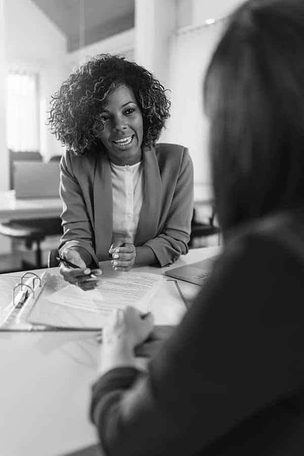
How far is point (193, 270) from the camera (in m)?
1.335
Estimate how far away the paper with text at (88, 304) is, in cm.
108.8
